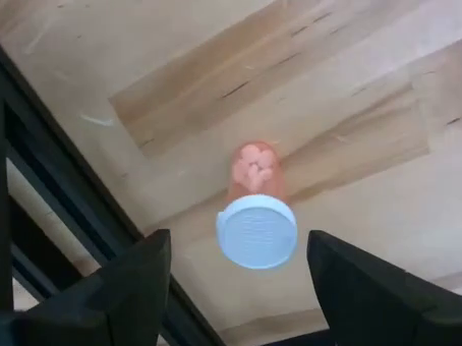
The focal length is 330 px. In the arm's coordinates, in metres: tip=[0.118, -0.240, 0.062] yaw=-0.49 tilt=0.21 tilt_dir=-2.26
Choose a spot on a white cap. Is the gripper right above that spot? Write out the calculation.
White cap: at (255, 222)
Where the gripper would land: (240, 226)
Error right in the image ~ 0.005 m
Error up in the image ~ 0.003 m
Image right, in the arm's axes = (cos(yaw), sin(yaw)) = (cos(-0.49), sin(-0.49)) = (0.882, -0.471)
Image up, in the arm's axes = (-sin(yaw), cos(yaw)) = (0.471, 0.882)
Move = error right * image right + error up * image up = 0.005 * (0.882, -0.471) + 0.003 * (0.471, 0.882) = (0.006, 0.000) m
New position = tip + move = (0.118, -0.240) + (0.006, 0.000) = (0.124, -0.240) m
Length of the move = sqrt(0.006**2 + 0.000**2) = 0.006 m
Lined up (within 0.02 m)? 0.006 < 0.02, so yes
